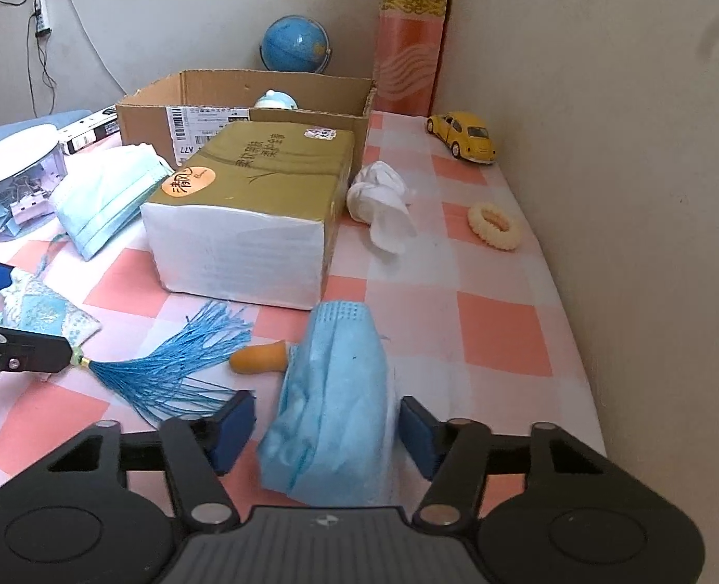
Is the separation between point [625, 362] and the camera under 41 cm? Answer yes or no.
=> yes
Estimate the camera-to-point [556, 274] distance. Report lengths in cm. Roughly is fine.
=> ~27 cm
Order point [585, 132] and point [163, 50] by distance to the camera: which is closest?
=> point [585, 132]
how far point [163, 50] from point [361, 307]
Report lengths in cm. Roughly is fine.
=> ~143 cm
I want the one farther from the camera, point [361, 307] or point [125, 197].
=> point [125, 197]
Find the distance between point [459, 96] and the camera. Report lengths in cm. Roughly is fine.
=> ~62 cm
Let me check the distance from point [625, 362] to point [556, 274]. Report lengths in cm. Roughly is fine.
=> ~11 cm
